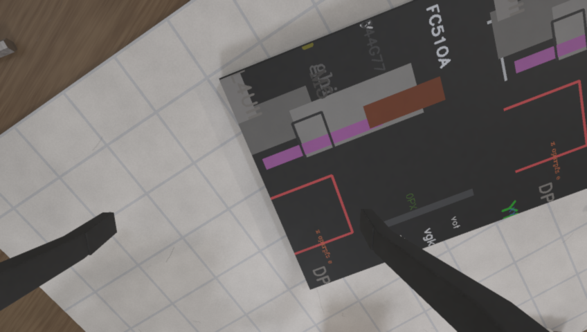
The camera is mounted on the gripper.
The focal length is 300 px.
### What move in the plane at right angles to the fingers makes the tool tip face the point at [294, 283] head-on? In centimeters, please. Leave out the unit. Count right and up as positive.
(2.7, -7.5)

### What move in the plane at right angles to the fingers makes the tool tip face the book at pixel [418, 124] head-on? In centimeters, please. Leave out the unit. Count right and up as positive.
(9.8, 3.7)

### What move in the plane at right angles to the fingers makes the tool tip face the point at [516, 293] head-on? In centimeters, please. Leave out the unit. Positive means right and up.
(19.0, -9.0)

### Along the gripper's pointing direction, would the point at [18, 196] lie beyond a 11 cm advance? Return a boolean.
false

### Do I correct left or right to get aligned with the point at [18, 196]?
left

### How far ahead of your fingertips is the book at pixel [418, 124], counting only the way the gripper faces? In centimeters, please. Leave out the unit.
4.9

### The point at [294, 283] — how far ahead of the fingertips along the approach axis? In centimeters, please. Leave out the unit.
5.7

